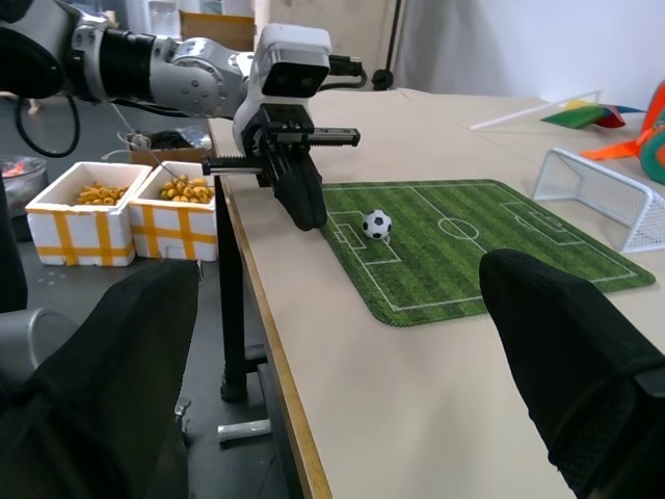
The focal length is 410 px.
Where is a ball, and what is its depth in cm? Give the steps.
Position in the image: (377, 224)
Opposite edges: (377, 210), (377, 239)
Apparent size = 239 - 210 = 29 px
True size ≈ 2.2 cm
Depth = focal length × true size / apparent size = 410 × 2.2 / 29 = 31.1 cm
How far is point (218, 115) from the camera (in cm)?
38.8
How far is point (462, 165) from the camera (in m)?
0.485
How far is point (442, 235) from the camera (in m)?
0.328
